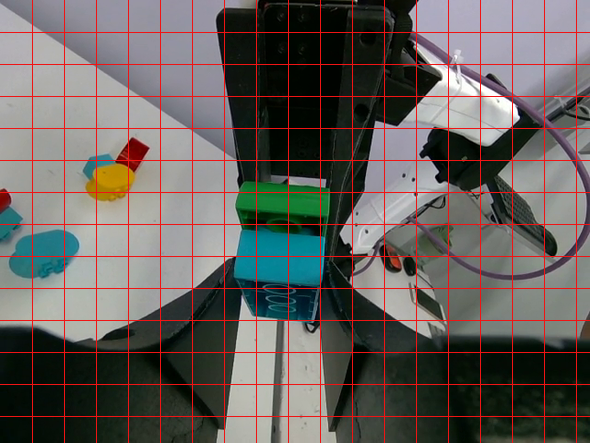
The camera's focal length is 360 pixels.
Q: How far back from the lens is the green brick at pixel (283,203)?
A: 12.3 cm
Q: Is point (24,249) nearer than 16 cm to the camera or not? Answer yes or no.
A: No
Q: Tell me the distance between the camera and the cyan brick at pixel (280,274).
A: 12.2 cm
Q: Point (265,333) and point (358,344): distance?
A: 53.9 cm
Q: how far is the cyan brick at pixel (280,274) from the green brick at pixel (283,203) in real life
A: 2.4 cm
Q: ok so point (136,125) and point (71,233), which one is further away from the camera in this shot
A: Point (136,125)
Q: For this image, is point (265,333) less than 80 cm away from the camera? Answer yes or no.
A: Yes
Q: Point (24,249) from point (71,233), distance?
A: 8.0 cm
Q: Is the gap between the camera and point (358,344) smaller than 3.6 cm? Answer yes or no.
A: No
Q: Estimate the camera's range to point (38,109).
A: 53.3 cm
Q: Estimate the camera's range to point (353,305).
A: 9.6 cm
